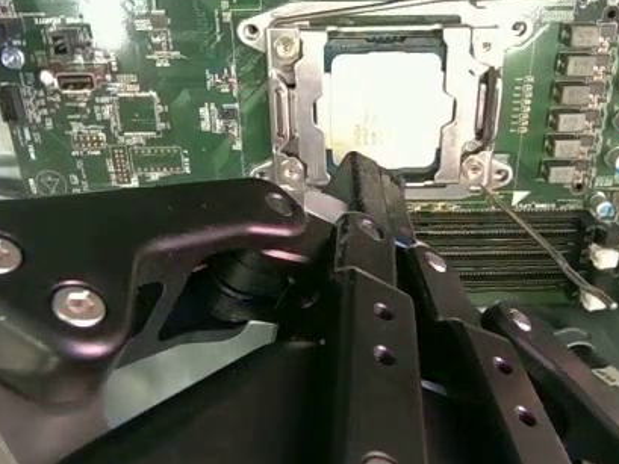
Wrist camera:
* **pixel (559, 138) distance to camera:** 22.5 cm.
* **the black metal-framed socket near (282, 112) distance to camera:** 22.2 cm.
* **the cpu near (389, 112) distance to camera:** 21.8 cm.
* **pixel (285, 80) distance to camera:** 21.9 cm.
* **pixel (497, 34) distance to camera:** 20.8 cm.
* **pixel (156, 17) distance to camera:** 21.3 cm.
